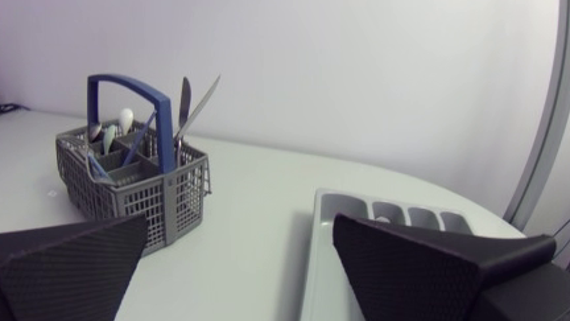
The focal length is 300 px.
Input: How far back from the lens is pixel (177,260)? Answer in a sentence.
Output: The camera is separated from pixel (177,260) by 36.6 centimetres.
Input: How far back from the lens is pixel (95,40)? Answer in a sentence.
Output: The camera is separated from pixel (95,40) by 67.0 centimetres.
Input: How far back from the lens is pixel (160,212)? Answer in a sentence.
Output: The camera is separated from pixel (160,212) by 35.1 centimetres.
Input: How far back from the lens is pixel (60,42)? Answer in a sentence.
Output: The camera is separated from pixel (60,42) by 66.9 centimetres.
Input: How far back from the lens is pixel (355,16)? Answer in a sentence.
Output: The camera is separated from pixel (355,16) by 63.7 centimetres.
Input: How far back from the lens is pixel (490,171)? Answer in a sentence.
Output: The camera is separated from pixel (490,171) by 77.1 centimetres.
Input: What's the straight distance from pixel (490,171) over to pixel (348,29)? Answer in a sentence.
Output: Pixel (490,171) and pixel (348,29) sit about 60.3 centimetres from each other.
